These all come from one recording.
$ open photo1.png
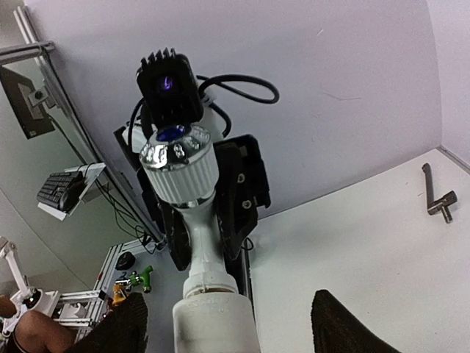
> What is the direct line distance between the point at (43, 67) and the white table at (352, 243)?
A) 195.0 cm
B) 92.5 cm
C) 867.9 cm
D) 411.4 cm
B)
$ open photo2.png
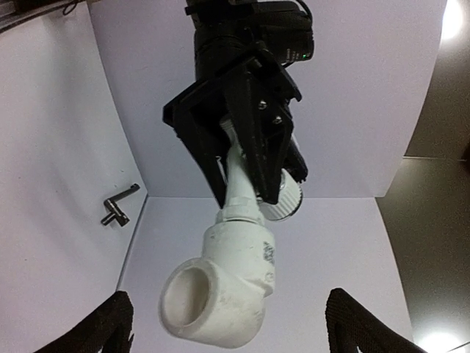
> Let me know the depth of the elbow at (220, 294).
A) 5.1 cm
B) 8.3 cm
B)
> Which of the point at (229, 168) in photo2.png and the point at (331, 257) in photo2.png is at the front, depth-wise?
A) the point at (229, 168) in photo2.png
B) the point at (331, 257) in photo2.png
A)
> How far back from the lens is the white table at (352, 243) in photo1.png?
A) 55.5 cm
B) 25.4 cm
A)
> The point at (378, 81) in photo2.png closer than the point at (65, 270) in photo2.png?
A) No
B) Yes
A)
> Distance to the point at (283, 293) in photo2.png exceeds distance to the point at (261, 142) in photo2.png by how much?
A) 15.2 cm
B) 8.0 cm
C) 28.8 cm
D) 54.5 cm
D)
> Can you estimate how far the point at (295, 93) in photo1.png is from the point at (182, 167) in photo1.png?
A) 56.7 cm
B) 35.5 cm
A)
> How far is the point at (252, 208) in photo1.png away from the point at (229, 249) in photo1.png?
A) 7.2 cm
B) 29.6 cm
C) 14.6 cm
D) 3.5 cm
A)
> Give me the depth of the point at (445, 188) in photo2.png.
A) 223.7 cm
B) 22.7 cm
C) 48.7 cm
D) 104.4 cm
D)
